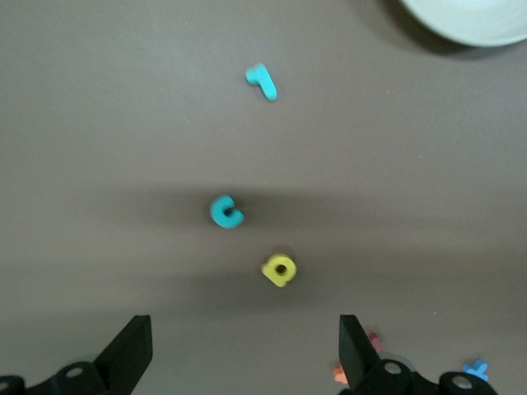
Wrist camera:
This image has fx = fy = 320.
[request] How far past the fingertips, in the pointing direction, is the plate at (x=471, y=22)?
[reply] Close to 4.0 in.
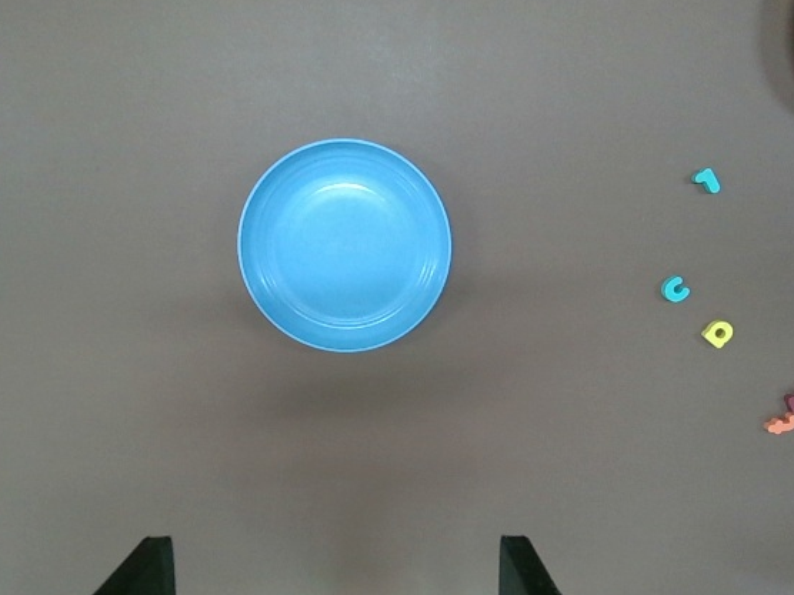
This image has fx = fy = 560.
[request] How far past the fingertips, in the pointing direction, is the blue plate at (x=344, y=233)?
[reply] Close to 14.7 in.
